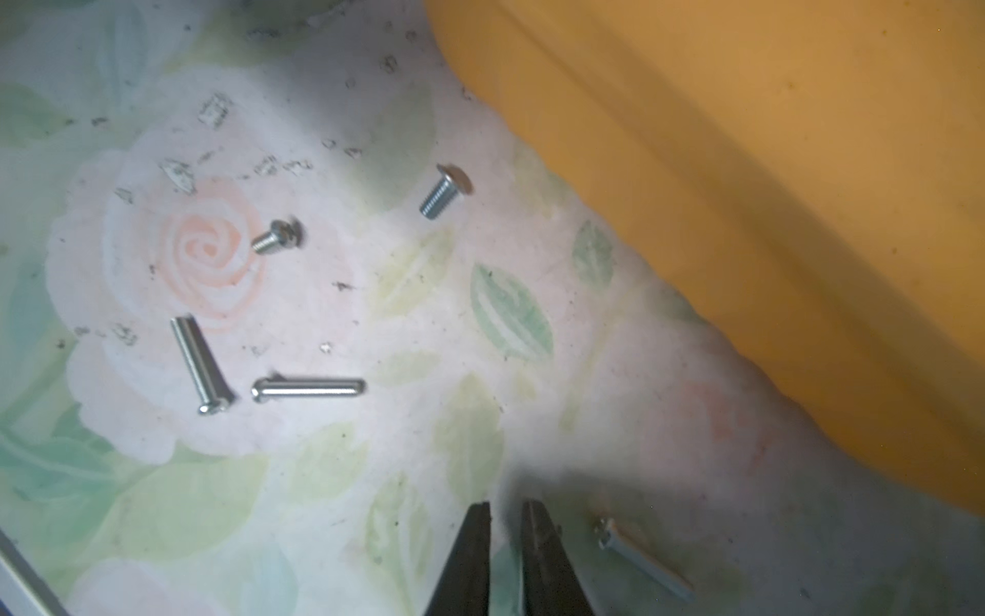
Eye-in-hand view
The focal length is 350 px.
L/R offset from the gripper to the small silvery screw at <456, 183> - Left: 0.6 inches.
Cam-frame TCP up/down to face the small silvery screw at <456, 183> - Up.
